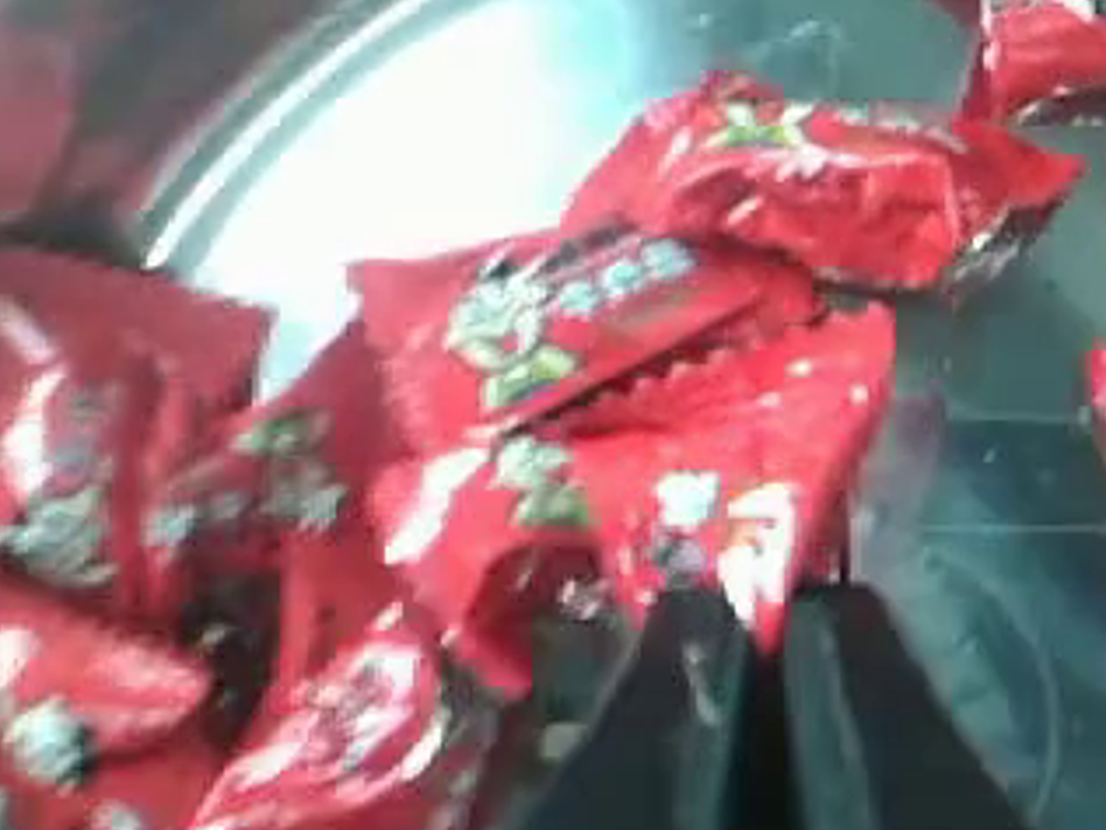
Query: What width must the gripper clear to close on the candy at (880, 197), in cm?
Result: 1.7 centimeters
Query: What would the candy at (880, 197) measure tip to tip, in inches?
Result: 1.7 inches
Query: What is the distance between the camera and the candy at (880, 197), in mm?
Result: 164 millimeters
